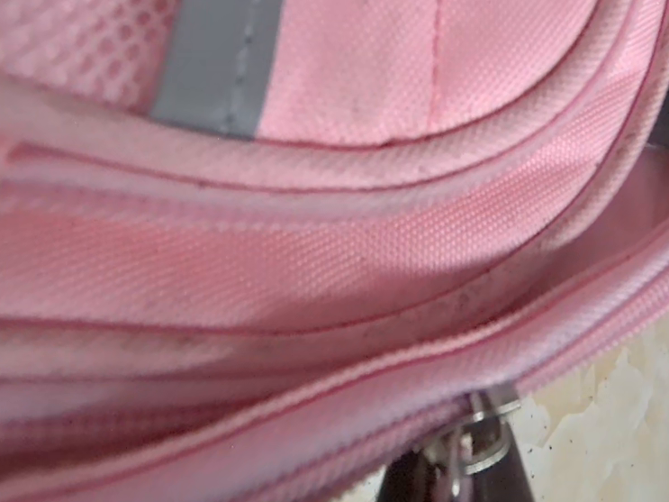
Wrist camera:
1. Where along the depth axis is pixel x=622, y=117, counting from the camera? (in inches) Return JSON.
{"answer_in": 3.6}
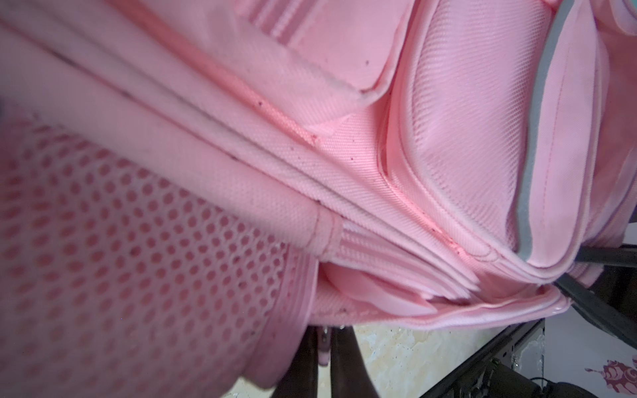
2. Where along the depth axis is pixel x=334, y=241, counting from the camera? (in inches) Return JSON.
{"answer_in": 2.8}
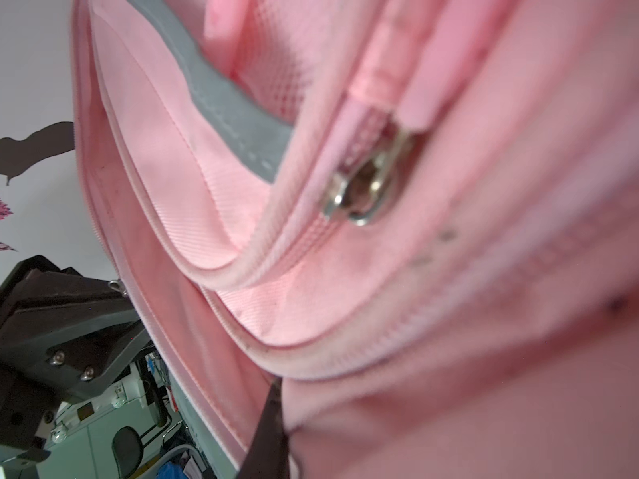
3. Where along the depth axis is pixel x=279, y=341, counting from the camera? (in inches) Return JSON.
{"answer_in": 3.4}
